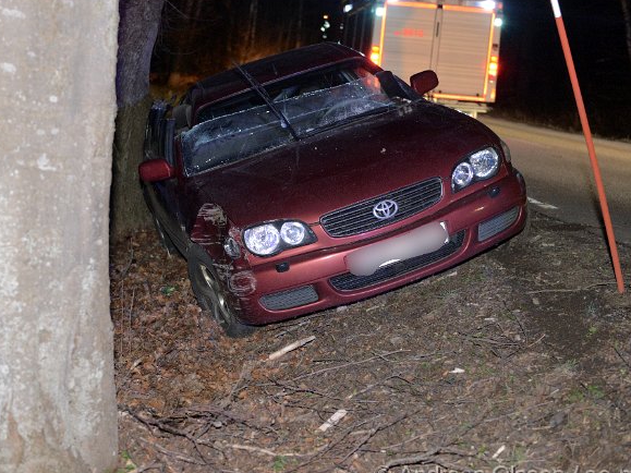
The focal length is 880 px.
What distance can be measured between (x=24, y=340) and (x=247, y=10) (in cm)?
5312

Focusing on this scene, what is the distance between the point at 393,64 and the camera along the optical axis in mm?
18552

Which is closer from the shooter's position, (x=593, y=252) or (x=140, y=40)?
(x=593, y=252)

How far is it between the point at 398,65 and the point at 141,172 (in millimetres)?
12693

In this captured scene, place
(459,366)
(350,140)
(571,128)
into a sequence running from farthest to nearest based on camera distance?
(571,128) > (350,140) > (459,366)

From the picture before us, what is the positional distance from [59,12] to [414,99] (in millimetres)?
4178

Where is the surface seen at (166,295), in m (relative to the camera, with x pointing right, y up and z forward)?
(-1.30, -0.52, 7.64)

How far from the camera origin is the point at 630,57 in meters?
25.1

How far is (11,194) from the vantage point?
133 inches

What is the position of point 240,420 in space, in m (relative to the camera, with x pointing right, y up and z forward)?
(-0.41, -1.00, 4.80)

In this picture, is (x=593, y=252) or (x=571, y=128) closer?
(x=593, y=252)

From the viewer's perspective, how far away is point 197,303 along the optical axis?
7198mm

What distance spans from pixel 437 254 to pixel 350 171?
2.60 feet

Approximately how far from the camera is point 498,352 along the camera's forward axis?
503 cm

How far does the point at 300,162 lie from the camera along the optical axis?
242 inches

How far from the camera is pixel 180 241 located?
6743mm

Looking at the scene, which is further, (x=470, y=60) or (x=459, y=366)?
(x=470, y=60)

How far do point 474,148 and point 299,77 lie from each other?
1.98 meters

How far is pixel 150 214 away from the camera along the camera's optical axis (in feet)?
31.9

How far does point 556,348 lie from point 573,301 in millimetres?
681

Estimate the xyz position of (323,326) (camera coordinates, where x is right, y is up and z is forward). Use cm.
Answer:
(5, -64, 624)

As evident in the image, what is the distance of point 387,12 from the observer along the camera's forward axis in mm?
18252

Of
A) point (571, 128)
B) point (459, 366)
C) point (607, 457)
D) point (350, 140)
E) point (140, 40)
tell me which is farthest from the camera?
point (571, 128)
